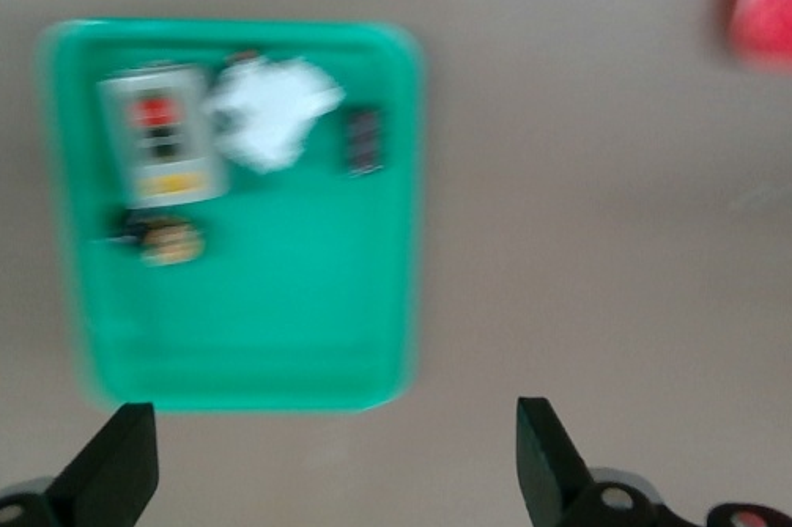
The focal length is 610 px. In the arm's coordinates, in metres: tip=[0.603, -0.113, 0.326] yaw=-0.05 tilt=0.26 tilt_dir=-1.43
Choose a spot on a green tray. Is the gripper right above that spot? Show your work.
Green tray: pixel (290, 316)
Spot straight below the gripper: (342, 122)
Error right in the picture ~ -0.052 m
Error up in the picture ~ -0.179 m
Picture right, in the arm's axes = (cos(yaw), sin(yaw)) = (cos(-0.05), sin(-0.05)) = (0.999, -0.050)
Picture up, in the arm's axes = (-sin(yaw), cos(yaw)) = (0.050, 0.999)
Move = error right * picture right + error up * picture up = -0.052 * (0.999, -0.050) + (-0.179) * (0.050, 0.999) = (-0.061, -0.176) m
Target = tip + move = (0.603, -0.113) + (-0.061, -0.176) = (0.542, -0.289) m
Length of the move = sqrt((-0.061)**2 + (-0.176)**2) = 0.186 m
Lined up (within 0.02 m)? 0.186 >= 0.02, so no
